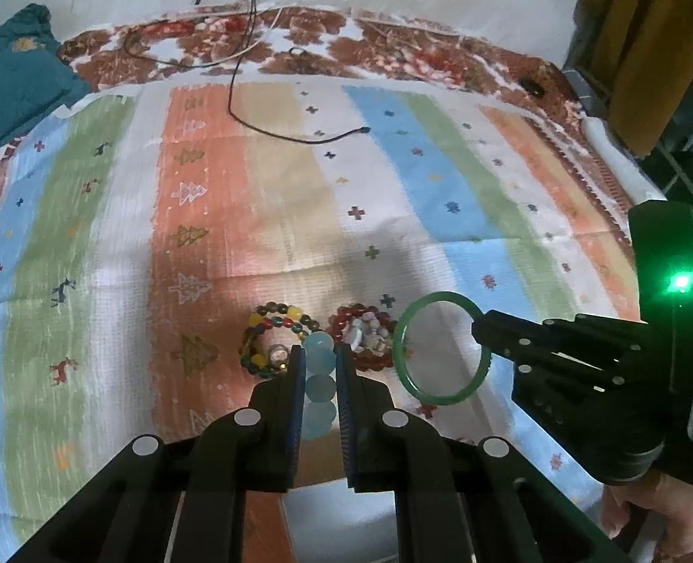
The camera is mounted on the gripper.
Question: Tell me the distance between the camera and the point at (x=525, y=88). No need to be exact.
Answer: 80 centimeters

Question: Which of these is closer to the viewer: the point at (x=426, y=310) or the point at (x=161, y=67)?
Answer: The point at (x=426, y=310)

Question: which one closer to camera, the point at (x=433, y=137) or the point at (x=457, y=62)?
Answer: The point at (x=433, y=137)

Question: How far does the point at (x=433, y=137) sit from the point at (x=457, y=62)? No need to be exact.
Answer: 44 centimeters

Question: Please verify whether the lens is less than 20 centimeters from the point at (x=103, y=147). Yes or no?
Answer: No

